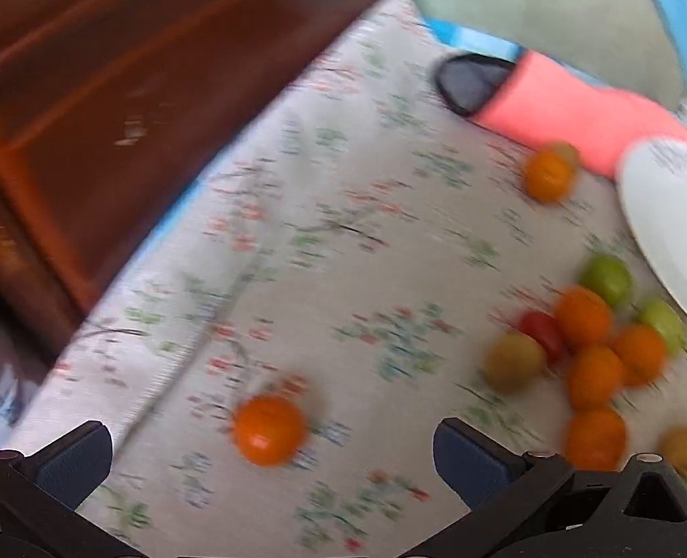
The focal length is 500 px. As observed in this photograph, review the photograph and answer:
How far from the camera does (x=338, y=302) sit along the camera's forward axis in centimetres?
25.0

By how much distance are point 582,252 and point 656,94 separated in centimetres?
28.4

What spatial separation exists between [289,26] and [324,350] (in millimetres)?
203

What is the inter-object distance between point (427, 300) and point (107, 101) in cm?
17.9

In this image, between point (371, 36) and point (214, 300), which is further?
point (371, 36)

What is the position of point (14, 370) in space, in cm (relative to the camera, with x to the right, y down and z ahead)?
(-28.2, 7.8, 35.6)

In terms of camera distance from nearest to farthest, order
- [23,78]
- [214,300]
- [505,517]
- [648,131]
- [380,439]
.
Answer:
[505,517] < [23,78] < [380,439] < [214,300] < [648,131]

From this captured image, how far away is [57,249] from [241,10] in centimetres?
15.7

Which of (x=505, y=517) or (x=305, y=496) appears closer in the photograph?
(x=505, y=517)

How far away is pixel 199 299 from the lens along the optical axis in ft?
0.76

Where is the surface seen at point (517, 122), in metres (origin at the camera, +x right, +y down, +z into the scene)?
(0.123, -0.108, 0.318)

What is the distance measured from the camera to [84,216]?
20.5 cm

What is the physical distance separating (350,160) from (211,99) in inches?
3.98

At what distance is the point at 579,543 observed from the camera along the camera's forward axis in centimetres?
6.2

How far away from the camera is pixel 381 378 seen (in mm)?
226

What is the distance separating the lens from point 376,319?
0.799 feet

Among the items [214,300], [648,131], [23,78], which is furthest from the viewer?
[648,131]

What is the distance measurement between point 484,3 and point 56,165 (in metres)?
0.45

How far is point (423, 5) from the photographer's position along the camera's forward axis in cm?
47.5

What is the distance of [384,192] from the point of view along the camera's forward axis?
297 mm

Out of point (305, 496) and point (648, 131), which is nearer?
point (305, 496)

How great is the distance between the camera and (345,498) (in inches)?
7.58

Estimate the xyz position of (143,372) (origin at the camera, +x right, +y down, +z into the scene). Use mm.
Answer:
(-88, 41, 205)
